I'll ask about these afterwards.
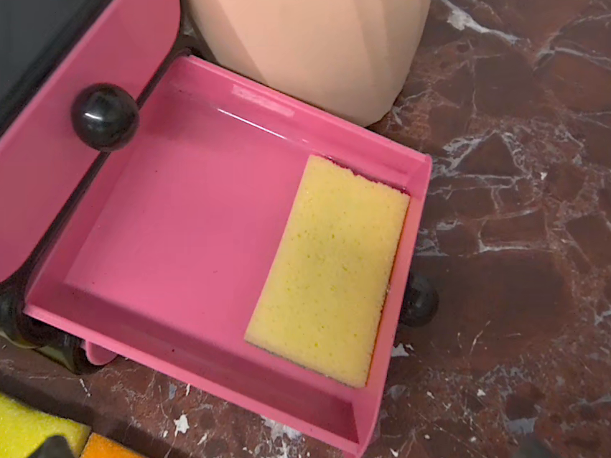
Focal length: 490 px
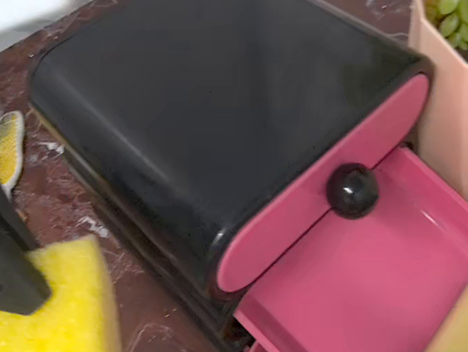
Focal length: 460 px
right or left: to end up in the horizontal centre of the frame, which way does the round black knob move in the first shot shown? right
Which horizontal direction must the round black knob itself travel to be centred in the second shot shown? left
